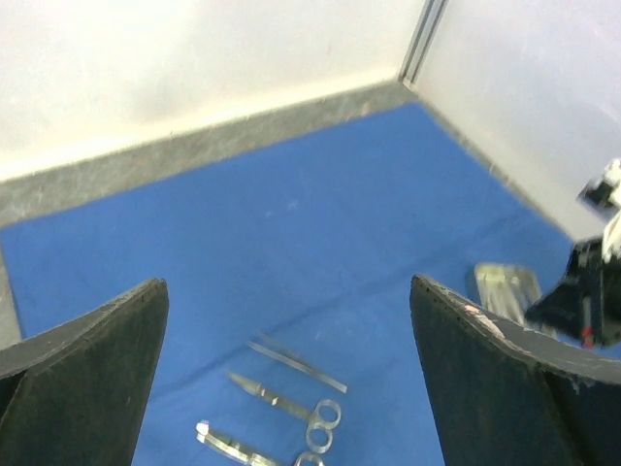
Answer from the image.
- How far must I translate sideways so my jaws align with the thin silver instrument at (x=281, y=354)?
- left 10 millimeters
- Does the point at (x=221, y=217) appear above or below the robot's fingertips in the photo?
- above
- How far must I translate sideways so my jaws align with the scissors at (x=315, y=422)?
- right 27 millimeters
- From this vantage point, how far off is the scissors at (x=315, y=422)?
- 453 millimeters
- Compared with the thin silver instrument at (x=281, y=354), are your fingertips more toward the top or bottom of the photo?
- top
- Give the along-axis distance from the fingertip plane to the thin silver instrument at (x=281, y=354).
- 123 millimeters
